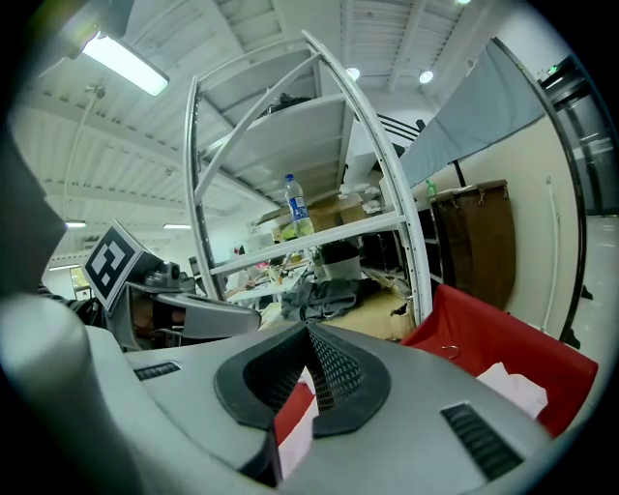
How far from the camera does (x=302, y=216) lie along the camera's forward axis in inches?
20.14

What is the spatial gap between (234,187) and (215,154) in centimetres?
27.0

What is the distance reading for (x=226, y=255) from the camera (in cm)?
490.7

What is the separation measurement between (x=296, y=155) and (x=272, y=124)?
26.4 centimetres

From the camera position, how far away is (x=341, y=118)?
1.597 feet

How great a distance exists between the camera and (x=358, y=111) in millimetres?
338

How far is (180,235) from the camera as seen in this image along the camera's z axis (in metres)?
4.88

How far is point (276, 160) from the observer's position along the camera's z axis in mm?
692

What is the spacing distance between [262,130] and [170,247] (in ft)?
23.42

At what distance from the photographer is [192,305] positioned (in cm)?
11.1

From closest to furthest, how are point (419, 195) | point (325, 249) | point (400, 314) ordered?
1. point (400, 314)
2. point (325, 249)
3. point (419, 195)

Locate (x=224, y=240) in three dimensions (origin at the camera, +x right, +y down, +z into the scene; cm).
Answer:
(-300.5, -16.1, 493.5)

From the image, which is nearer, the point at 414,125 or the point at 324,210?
the point at 324,210

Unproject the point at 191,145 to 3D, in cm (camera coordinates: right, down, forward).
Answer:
(-44.1, -37.6, 40.4)

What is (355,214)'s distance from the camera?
651 millimetres

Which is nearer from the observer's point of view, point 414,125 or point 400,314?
point 400,314

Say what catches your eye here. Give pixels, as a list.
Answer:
- red cloth (502, 333)

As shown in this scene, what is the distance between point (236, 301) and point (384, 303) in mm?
1146
